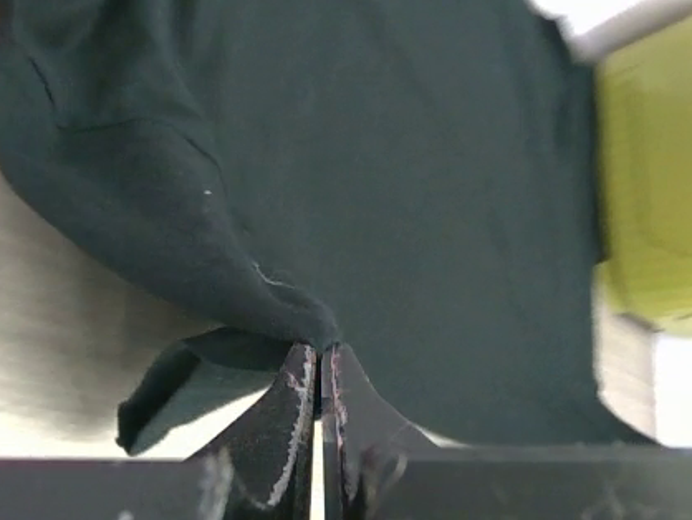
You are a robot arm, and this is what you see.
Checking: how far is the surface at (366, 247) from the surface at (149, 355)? 18.7 centimetres
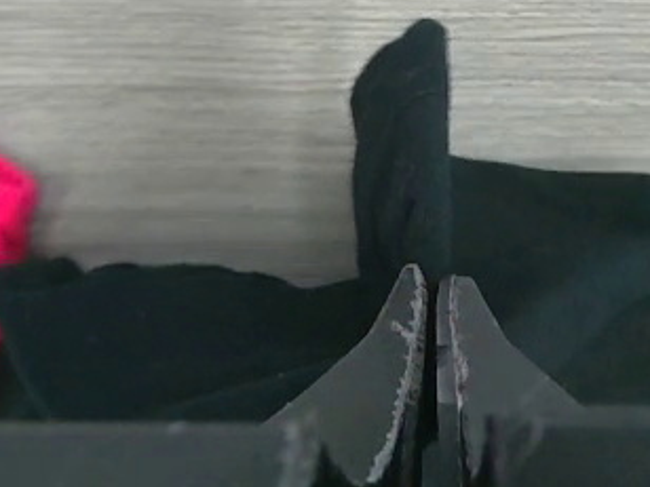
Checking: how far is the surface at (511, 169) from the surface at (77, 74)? 15.2 centimetres
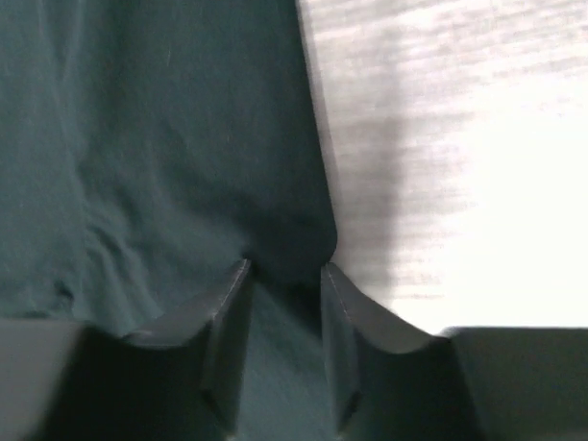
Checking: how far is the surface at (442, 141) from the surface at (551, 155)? 3.3 centimetres
